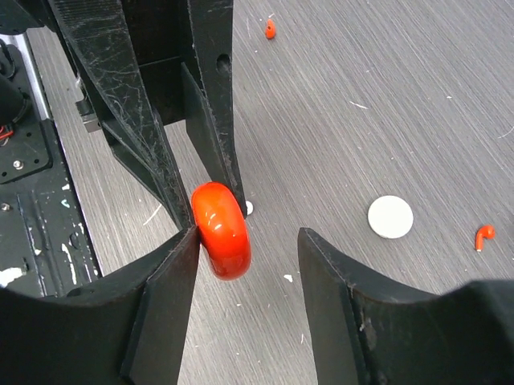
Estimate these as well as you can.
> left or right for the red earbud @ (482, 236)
right
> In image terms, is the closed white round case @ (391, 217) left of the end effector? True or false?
false
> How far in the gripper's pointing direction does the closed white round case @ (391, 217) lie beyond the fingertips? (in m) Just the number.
0.127
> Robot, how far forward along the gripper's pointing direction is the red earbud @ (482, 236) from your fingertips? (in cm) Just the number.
11.3
